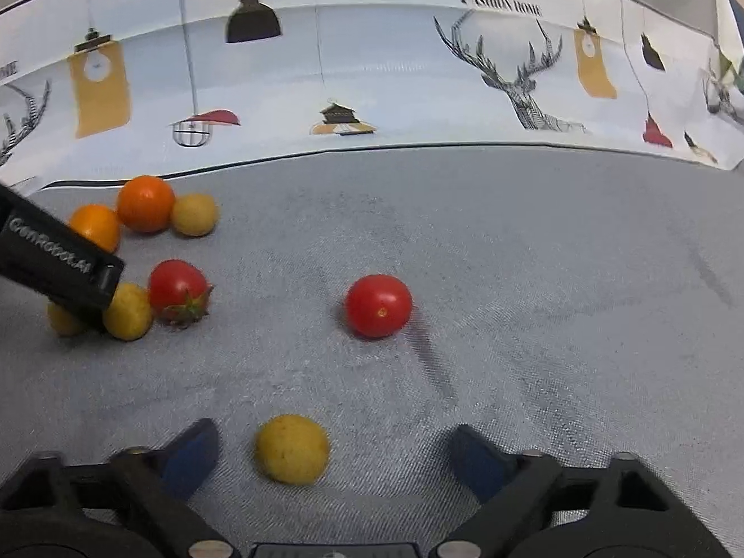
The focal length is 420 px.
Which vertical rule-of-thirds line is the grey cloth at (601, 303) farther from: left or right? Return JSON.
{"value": "left"}
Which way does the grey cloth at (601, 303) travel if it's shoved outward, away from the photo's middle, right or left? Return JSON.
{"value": "right"}
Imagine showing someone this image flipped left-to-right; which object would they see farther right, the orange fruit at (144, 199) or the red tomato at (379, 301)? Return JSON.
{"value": "the orange fruit"}
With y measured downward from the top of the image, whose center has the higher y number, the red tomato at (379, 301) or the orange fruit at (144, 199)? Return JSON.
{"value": "the red tomato"}
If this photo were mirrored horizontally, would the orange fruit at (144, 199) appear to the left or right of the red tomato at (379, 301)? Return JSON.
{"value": "right"}
